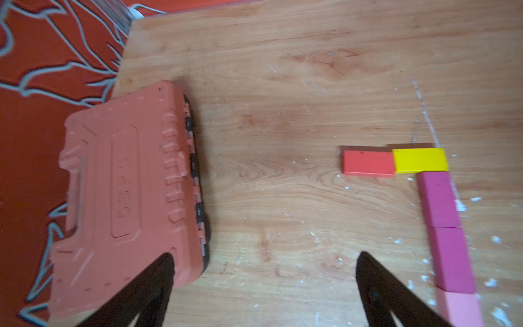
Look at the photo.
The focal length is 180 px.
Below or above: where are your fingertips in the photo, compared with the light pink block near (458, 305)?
above

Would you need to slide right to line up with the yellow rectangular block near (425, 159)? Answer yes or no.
yes

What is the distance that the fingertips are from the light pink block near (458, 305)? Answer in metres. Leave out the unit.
0.245

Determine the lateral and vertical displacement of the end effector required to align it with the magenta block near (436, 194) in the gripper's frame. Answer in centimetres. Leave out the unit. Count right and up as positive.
[+20.3, -4.5]

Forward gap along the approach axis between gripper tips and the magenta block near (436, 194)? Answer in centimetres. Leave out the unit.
11.1

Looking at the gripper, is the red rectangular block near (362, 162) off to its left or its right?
right

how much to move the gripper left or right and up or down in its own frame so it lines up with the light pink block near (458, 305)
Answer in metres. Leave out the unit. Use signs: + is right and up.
[+0.204, -0.128]

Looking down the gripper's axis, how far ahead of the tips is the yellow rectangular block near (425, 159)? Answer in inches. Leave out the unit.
5.5

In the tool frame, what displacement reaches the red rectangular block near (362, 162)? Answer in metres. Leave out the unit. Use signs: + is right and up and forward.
[+0.128, -0.024, +0.148]

